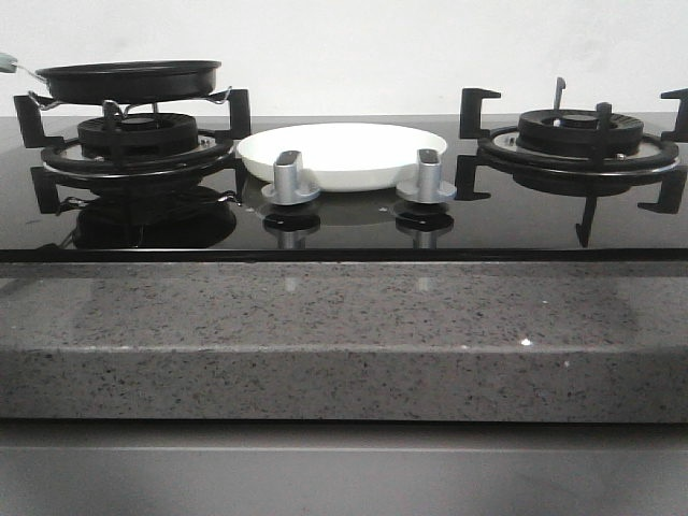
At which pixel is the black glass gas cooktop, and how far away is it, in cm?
(515, 223), 84.4 cm
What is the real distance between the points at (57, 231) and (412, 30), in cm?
64.2
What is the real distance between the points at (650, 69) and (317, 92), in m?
0.479
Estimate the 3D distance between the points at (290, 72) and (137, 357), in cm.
61.7
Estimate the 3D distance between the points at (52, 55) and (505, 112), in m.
0.666
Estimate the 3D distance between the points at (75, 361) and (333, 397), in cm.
11.6
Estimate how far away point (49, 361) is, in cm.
23.6
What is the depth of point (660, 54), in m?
0.750
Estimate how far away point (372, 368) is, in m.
0.234
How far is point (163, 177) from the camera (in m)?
0.460
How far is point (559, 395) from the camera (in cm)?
23.8
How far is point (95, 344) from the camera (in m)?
0.236
